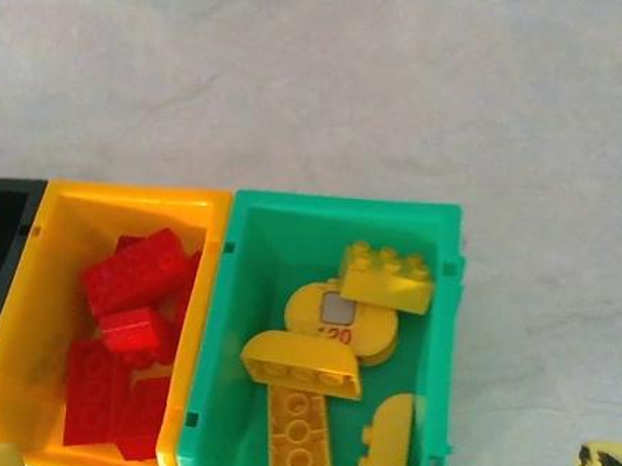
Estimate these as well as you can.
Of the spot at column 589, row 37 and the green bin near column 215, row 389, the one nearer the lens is the green bin near column 215, row 389.
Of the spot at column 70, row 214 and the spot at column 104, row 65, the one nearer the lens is the spot at column 70, row 214.
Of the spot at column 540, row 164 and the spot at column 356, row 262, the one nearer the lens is the spot at column 356, row 262.
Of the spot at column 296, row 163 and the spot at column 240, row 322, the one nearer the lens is the spot at column 240, row 322.
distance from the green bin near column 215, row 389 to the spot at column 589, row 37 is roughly 348 mm
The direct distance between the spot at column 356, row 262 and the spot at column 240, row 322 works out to 70 mm.
